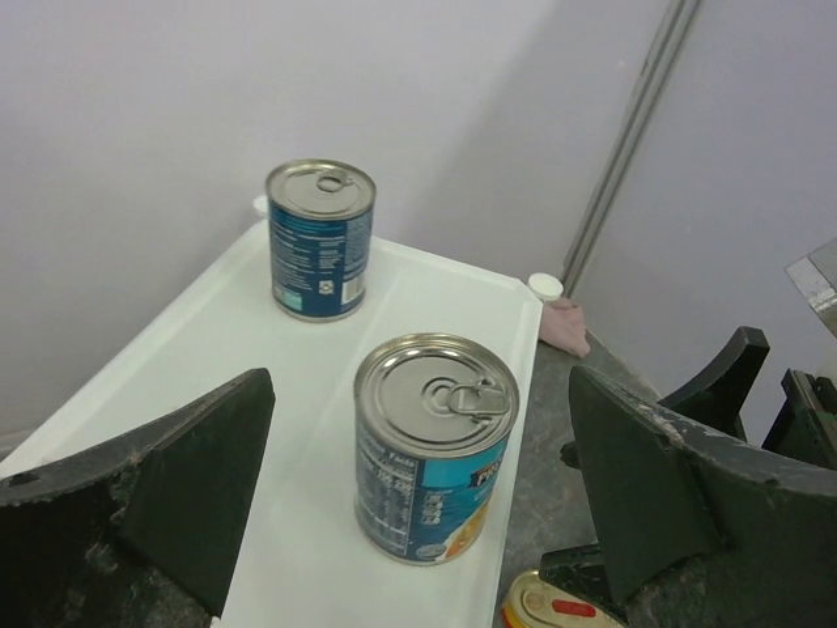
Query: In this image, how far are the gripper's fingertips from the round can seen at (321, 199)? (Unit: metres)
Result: 0.276 metres
